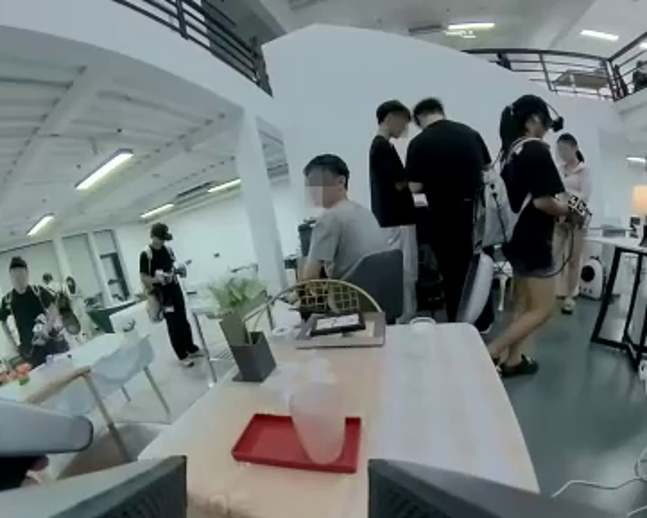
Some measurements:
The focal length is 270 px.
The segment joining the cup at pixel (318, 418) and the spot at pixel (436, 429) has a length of 0.192 metres.
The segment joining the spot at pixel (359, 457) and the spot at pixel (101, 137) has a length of 3.553 metres.
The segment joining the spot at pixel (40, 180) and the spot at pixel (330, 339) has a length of 4.057 metres.
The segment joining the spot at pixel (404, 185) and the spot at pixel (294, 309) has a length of 1.456 metres.
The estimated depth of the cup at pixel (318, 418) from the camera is 0.315 metres.
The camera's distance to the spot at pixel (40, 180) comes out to 2.323 metres.
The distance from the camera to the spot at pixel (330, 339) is 0.692 metres.
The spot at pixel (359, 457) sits 0.315 metres from the camera.
